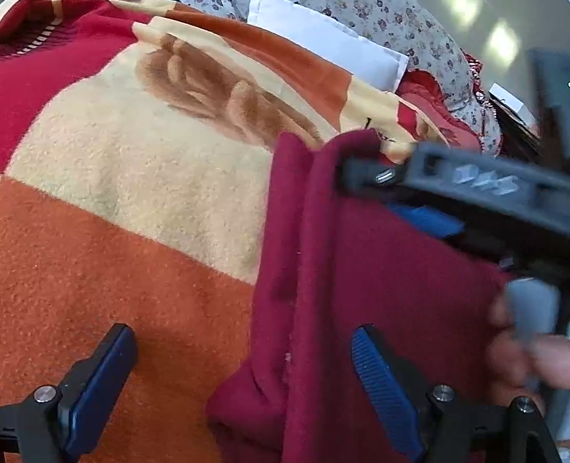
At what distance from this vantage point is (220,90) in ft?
0.735

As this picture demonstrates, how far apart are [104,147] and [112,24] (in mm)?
186

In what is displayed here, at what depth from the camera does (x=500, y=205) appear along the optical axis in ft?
0.319

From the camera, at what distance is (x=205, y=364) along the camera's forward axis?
120mm

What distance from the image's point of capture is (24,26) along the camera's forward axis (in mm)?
194

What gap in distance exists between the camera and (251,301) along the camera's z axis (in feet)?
0.462

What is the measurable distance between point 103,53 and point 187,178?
0.493 ft

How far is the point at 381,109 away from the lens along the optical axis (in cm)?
40.7

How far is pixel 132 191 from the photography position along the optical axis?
131mm

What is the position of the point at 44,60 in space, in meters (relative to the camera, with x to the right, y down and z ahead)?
(-0.163, -0.123, 0.150)

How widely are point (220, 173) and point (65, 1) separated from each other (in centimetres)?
29.8

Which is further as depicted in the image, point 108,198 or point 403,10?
point 403,10

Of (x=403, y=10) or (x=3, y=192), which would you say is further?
(x=403, y=10)

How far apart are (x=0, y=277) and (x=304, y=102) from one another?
31.2 cm

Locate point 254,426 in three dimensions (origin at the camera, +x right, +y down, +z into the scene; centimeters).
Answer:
(-1.0, 7.2, 10.3)

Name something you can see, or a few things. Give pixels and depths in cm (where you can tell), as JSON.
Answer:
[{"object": "white pillow", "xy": [328, 37], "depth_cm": 60.5}, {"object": "patterned blanket", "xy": [81, 213], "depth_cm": 11.8}, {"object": "dark red garment", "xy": [355, 300]}]

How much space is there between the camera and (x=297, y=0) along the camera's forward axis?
24.29 inches

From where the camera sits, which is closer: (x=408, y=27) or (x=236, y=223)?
(x=236, y=223)
